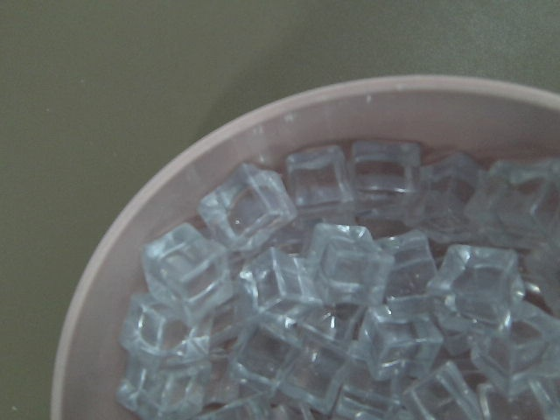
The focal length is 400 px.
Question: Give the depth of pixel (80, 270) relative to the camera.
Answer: 21.8 cm.

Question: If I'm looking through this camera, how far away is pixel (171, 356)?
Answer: 13.8 cm.

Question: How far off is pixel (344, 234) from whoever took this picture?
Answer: 14.5 cm.

